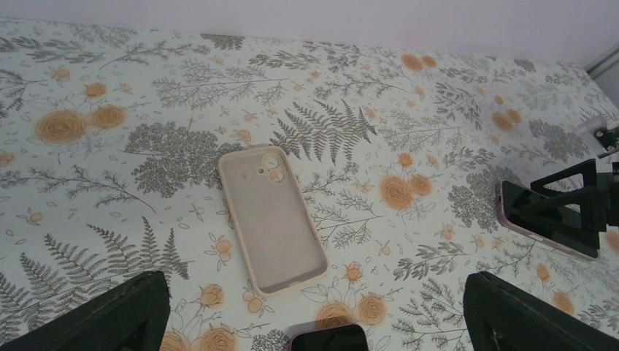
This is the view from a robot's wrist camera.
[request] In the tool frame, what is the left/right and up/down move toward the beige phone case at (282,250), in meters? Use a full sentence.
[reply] To center the beige phone case at (282,250) on the tool axis, the gripper moves 0.032 meters to the left and 0.125 meters down.
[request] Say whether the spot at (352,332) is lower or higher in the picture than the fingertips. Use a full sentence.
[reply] In the picture, the spot at (352,332) appears lower than the fingertips.
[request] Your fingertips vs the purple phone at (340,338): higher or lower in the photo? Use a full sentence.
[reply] The fingertips are higher in the photo.
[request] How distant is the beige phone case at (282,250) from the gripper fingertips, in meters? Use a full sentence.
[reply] The gap from the gripper tips to the beige phone case at (282,250) is around 0.219 meters.
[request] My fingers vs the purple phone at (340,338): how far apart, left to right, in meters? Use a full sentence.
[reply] Lining my fingers up with the purple phone at (340,338) takes a sideways move of 0.023 meters to the right.
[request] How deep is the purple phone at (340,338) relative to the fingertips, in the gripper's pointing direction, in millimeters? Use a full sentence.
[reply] Only counting the approach direction, the purple phone at (340,338) is forward of the fingertip plane by 119 millimeters.
